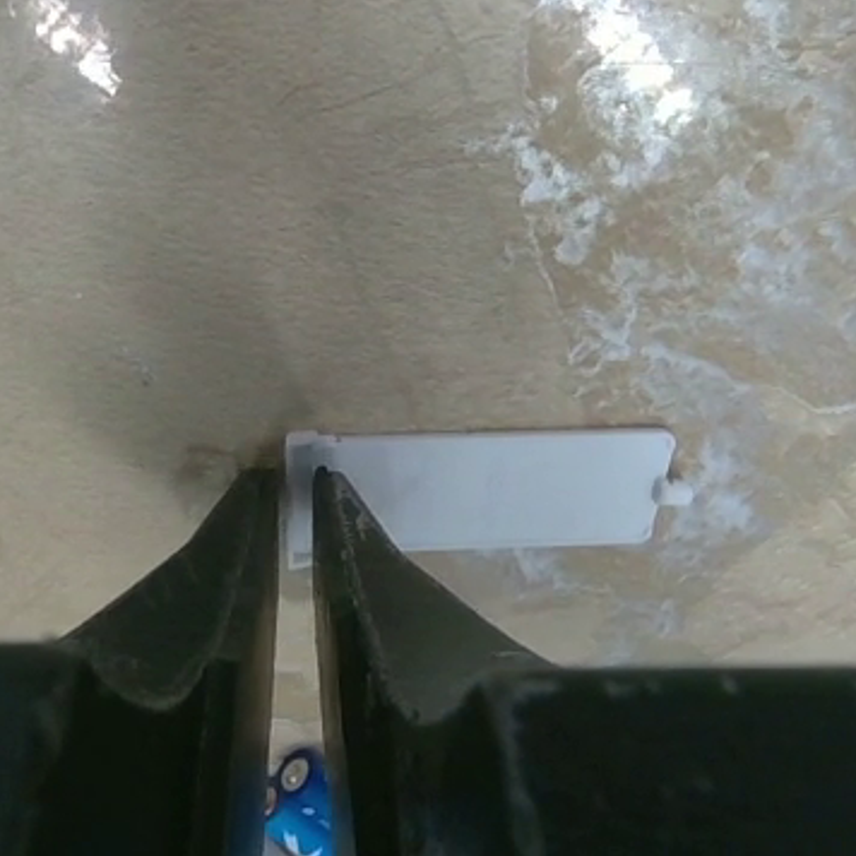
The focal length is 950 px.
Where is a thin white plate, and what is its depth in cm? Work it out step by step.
Pixel: (568, 486)
Endpoints: (286, 500), (676, 494)
Size in pixels = sqrt((676 - 286)^2 + (500 - 494)^2) = 390 px
Physical size ≈ 6.4 cm
Distance = focal length * physical size / size in pixels = 950 * 6.4 / 390 = 15.6 cm
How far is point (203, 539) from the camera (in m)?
0.114
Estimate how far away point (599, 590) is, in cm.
17.0
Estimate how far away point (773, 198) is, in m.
0.128
